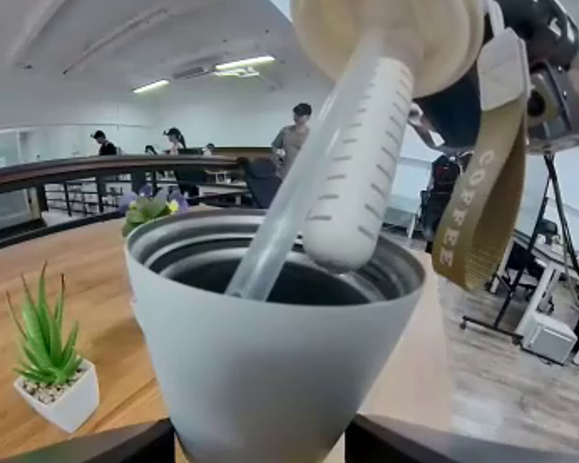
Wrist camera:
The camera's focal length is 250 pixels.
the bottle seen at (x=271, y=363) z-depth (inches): 1.6
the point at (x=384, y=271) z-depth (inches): 3.2
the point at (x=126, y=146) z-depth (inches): 189.5
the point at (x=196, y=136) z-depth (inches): 200.9
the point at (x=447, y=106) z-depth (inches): 6.4
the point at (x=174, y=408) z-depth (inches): 2.1
